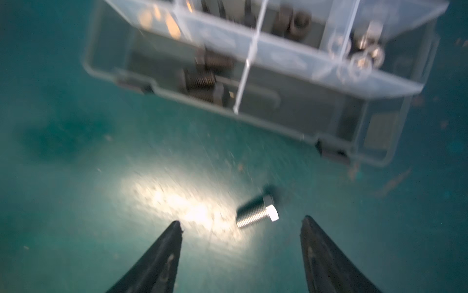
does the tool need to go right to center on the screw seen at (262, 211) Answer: Yes
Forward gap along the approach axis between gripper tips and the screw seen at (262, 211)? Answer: 7.3 cm
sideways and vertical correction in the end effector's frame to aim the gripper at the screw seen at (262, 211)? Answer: 2.8 cm to the right, then 6.0 cm down
